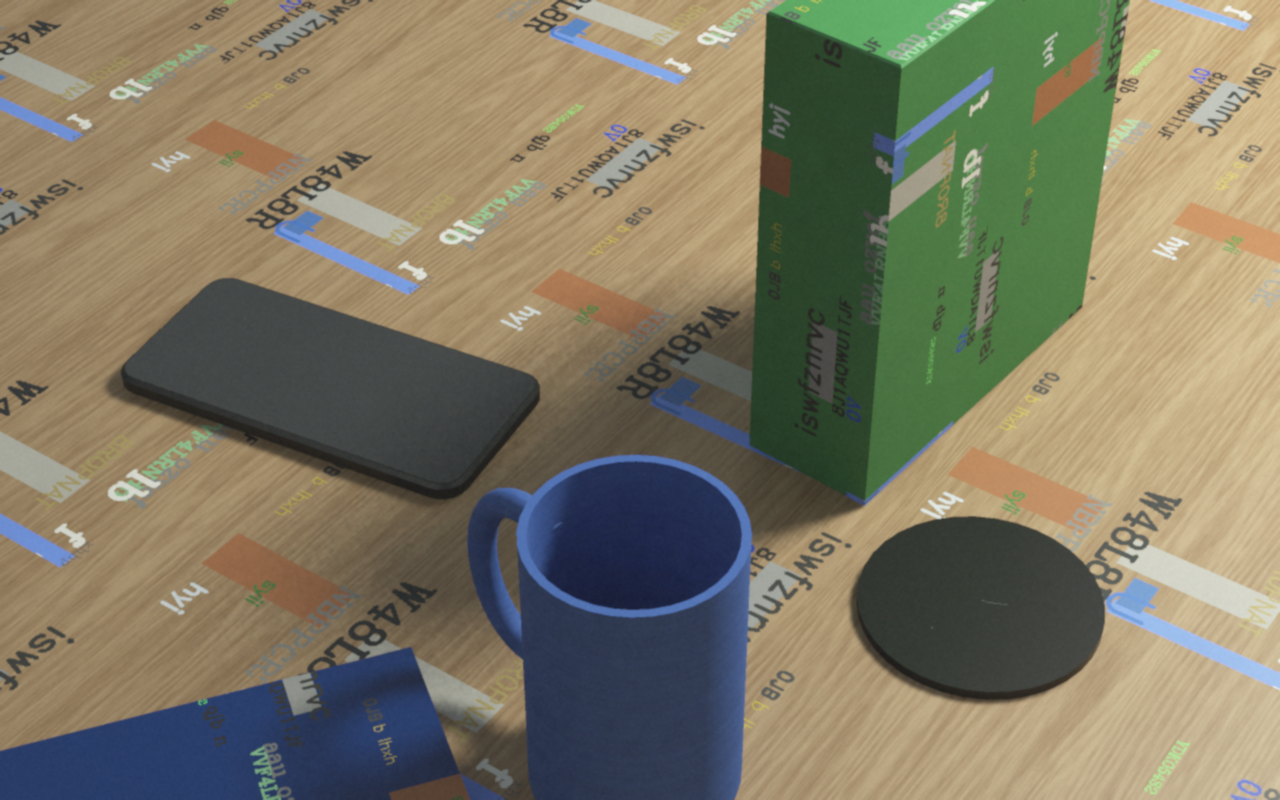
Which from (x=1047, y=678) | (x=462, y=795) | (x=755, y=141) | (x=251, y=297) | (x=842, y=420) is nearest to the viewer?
(x=462, y=795)

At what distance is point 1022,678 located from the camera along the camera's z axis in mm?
798

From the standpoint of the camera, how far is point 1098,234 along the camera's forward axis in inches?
39.55

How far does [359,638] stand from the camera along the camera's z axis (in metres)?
0.819

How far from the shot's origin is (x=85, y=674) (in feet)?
2.644

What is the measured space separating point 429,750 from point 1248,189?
1.585ft

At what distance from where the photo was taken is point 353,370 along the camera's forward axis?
921 millimetres

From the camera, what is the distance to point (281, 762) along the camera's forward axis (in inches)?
29.88

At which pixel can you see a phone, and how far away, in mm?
[334,387], 913 mm

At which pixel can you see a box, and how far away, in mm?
(918, 215), 802 mm

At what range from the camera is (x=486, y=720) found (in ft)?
2.590

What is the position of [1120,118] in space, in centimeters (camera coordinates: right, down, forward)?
(22.5, -13.2, 107.5)

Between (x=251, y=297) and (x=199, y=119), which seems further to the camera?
(x=199, y=119)

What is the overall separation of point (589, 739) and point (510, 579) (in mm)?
136

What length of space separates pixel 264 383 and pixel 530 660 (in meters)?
0.244

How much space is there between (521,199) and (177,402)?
19.6 cm

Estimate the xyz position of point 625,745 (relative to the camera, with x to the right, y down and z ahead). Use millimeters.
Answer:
(-4, 107, 713)

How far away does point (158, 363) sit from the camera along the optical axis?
0.924 metres

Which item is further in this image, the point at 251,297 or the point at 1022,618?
the point at 251,297
